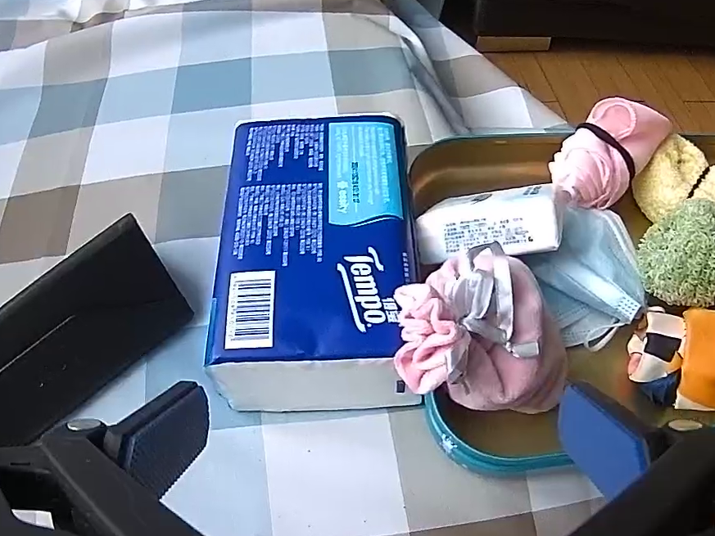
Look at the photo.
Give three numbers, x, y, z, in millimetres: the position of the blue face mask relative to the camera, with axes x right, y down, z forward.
(108, 13, 308)
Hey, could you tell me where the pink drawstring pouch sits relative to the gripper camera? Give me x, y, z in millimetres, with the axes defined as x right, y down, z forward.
(42, 41, 253)
